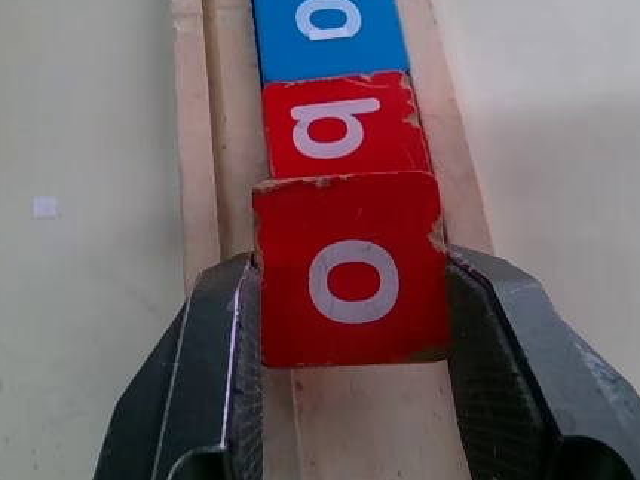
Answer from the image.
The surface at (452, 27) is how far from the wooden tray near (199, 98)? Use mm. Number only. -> 60
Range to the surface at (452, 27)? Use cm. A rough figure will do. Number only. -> 13
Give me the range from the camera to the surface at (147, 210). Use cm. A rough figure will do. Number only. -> 12
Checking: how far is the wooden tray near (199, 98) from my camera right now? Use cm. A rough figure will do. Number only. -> 13
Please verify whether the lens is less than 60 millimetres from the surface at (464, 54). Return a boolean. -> False
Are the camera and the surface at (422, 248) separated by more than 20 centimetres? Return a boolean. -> False
